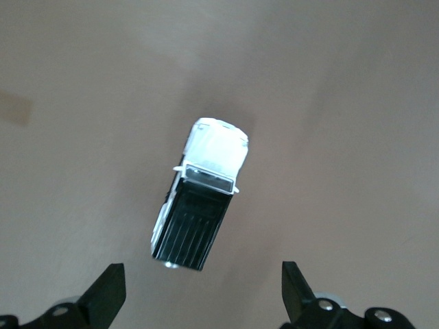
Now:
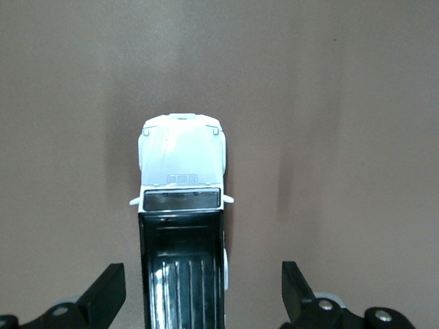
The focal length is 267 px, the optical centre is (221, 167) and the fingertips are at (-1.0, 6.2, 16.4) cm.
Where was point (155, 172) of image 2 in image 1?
[197, 155]
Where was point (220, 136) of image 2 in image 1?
[245, 147]
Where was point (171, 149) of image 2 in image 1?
[212, 144]
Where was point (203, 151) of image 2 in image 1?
[231, 152]
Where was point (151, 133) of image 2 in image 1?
[204, 128]
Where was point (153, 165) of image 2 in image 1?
[198, 150]
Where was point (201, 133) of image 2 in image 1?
[234, 141]
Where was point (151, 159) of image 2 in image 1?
[198, 145]
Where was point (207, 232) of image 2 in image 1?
[218, 204]
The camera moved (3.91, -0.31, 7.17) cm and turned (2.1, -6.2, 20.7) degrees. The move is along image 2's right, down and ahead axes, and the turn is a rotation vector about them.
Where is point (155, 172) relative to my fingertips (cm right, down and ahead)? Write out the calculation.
Same point in image 1: (197, 155)
Lens distortion: small
Corrected for the turn = (197, 155) rotated by (-2.1, 6.2, -20.7) degrees = (224, 169)
Parallax in x = 224 − 155 = 69 px
Pixels from centre = 224 − 221 = 3 px
Depth = (focal length × move right − pixels from centre × move ahead) / parallax = (267 × 3.91 − 3 × 7.17) / 69 = (1043.97 − 21.51) / 69 = 1022.46 / 69 = 14.8 cm
Right of the camera = (x − centre x) × depth / focal length = (155 − 221) × 14.8 / 267 = -3.7 cm
Down from the camera = (y − centre y) × depth / focal length = (172 − 167) × 14.8 / 267 = 0.3 cm
From the fingertips = (right, down, depth) − fingertips = (-3.7, 0.3, 14.8) − (-1.0, 6.2, 16.4) = (-2.7, -5.9, -1.6) cm
If I closed now, would that point be between the fingertips? no
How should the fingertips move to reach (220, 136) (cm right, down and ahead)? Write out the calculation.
Same point in image 1: (245, 147)
Lens distortion: small
Corrected for the turn = (245, 147) rotated by (-2.1, 6.2, -20.7) degrees = (267, 144)
Parallax in x = 267 − 220 = 47 px
Pixels from centre = 267 − 221 = 46 px
Depth = (focal length × move right − pixels from centre × move ahead) / parallax = (267 × 3.91 − 46 × 7.17) / 47 = (1043.97 − 329.82) / 47 = 714.15 / 47 = 15.2 cm
Right of the camera = (x − centre x) × depth / focal length = (220 − 221) × 15.2 / 267 = -0.1 cm
Down from the camera = (y − centre y) × depth / focal length = (136 − 167) × 15.2 / 267 = -1.8 cm
From the fingertips = (right, down, depth) − fingertips = (-0.1, -1.8, 15.2) − (-1.0, 6.2, 16.4) = (0.9, -8.0, -1.2) cm
If I closed now, would that point be between the fingertips? no
